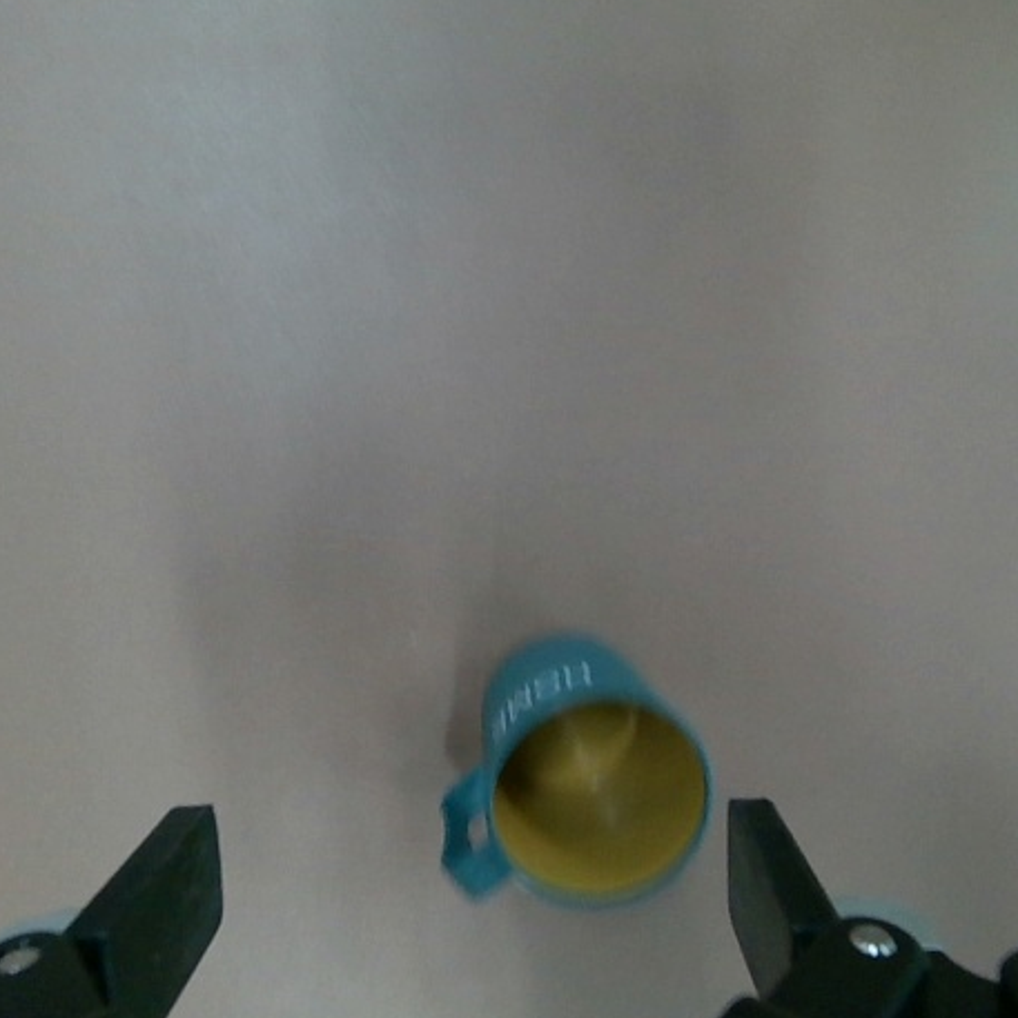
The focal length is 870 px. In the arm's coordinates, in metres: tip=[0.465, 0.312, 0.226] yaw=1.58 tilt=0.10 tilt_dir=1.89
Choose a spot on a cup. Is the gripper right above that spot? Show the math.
Cup: at (582, 805)
Where the gripper would land: (457, 596)
Gap right in the picture ≈ 0.051 m
Gap up in the picture ≈ -0.088 m
Picture right, in the arm's axes = (cos(yaw), sin(yaw)) = (cos(1.58), sin(1.58)) = (-0.009, 1.000)
Picture up, in the arm's axes = (-sin(yaw), cos(yaw)) = (-1.000, -0.009)
Move = gap right * picture right + gap up * picture up = 0.051 * (-0.009, 1.000) + (-0.088) * (-1.000, -0.009) = (0.088, 0.052) m
Target = tip + move = (0.465, 0.312) + (0.088, 0.052) = (0.553, 0.364) m
Distance to move = sqrt(0.088^2 + 0.052^2) = 0.102 m
Lined up (within 0.02 m)? 0.102 >= 0.02, so no
